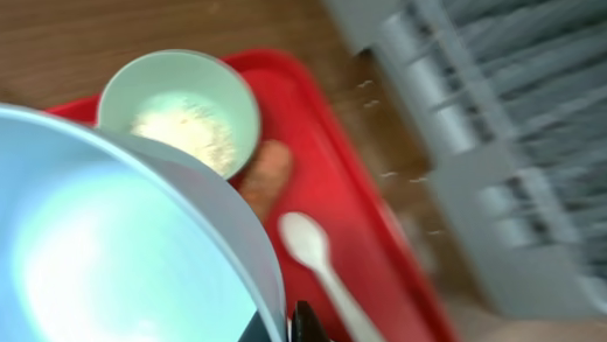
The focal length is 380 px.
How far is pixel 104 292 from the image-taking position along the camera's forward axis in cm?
12.9

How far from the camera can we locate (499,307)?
0.372 metres

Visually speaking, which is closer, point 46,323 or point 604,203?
point 46,323

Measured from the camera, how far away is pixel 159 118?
1.052 ft

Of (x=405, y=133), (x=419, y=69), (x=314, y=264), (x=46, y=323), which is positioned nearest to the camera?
(x=46, y=323)

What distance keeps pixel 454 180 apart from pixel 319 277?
6.38 inches

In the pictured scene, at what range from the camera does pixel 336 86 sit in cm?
40.6

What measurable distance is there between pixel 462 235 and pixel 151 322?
0.332 meters

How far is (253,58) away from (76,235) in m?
0.281

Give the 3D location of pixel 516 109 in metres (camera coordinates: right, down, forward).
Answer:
(0.209, -0.061, 0.381)

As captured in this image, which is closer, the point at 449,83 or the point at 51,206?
the point at 51,206

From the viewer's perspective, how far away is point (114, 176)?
12.1 centimetres

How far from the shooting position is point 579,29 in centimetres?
43.9

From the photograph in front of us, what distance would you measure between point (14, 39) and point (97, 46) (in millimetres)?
65

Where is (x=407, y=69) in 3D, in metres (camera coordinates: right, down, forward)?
(0.101, -0.098, 0.375)

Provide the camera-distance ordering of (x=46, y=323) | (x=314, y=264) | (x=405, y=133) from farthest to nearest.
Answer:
(x=405, y=133) > (x=314, y=264) > (x=46, y=323)

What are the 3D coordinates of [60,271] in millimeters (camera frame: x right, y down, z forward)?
(-85, 35, 127)

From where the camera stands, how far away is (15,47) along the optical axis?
1.033 feet

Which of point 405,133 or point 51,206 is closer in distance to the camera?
point 51,206

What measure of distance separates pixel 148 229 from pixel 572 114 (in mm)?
427

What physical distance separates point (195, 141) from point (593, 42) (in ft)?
1.483

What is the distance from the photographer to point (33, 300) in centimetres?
12.2

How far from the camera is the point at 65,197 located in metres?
0.122
